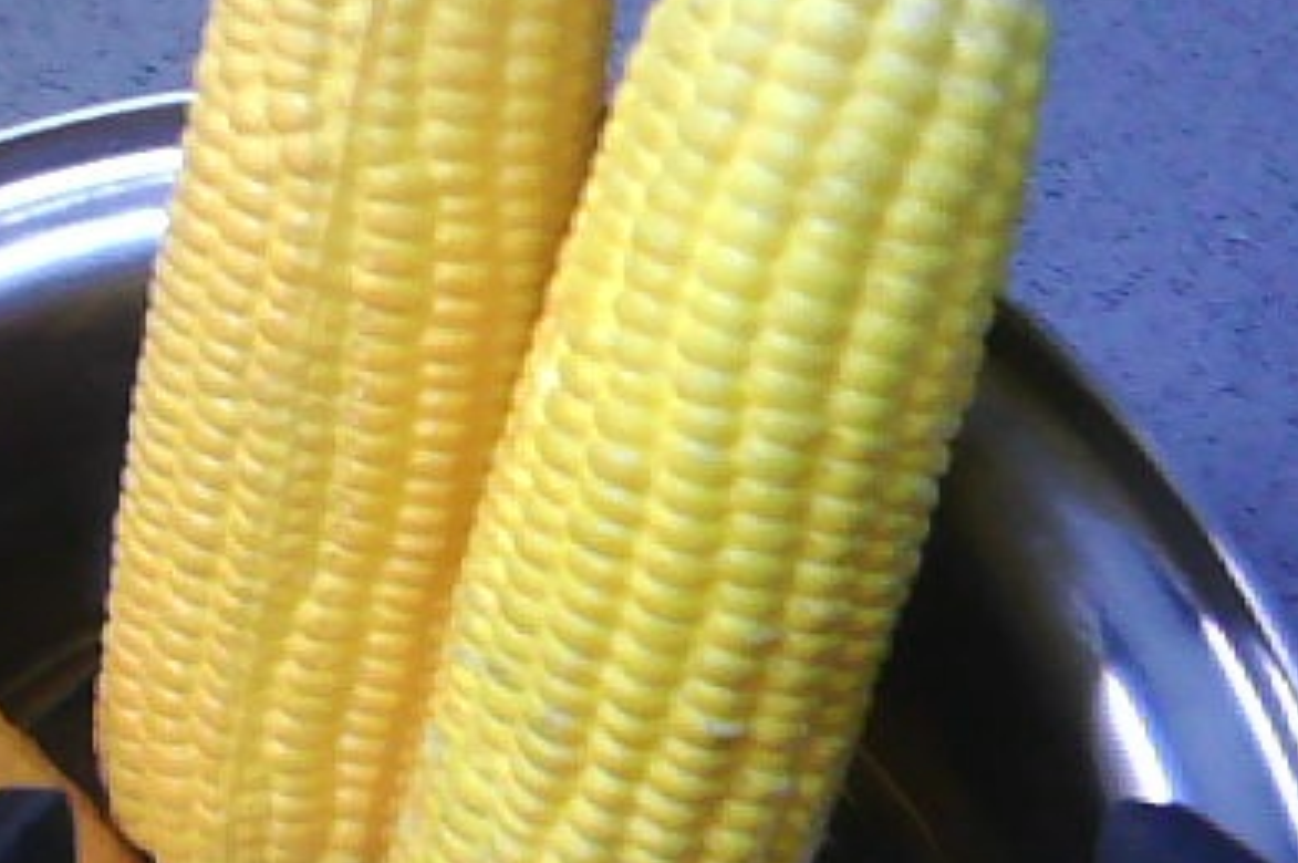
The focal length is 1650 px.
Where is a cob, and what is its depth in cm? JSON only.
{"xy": [755, 350], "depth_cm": 15.6}
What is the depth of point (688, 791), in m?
0.173
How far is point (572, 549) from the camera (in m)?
0.171
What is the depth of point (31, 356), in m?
0.231
